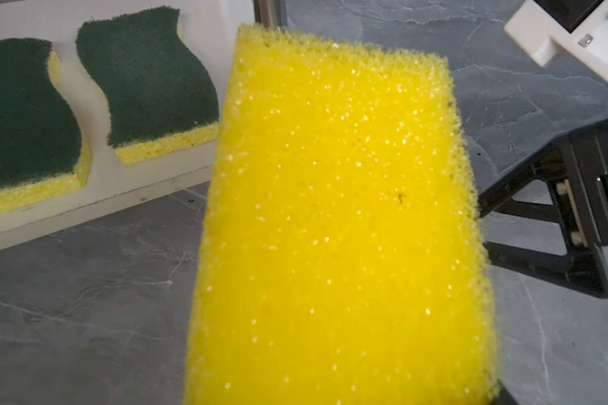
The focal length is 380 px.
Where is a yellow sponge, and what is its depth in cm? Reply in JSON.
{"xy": [342, 354], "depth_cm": 7.7}
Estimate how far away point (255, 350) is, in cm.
7.5
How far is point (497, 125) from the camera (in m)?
0.401
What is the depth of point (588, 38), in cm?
19.8
